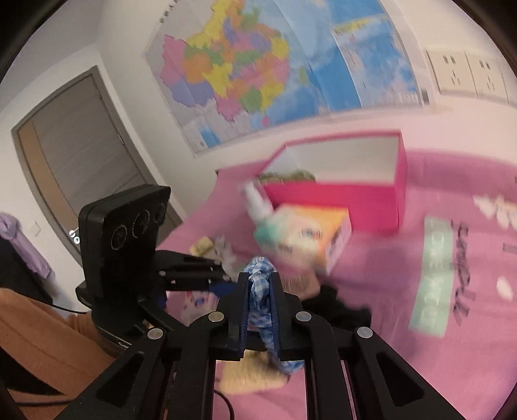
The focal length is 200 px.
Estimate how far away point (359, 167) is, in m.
0.382
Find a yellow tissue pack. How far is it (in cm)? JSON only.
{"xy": [307, 236], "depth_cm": 25.2}
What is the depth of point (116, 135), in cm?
113.1
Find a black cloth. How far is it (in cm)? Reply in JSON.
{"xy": [325, 305], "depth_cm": 18.5}
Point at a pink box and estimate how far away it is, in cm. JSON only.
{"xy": [358, 169], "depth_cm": 38.7}
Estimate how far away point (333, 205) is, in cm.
28.2
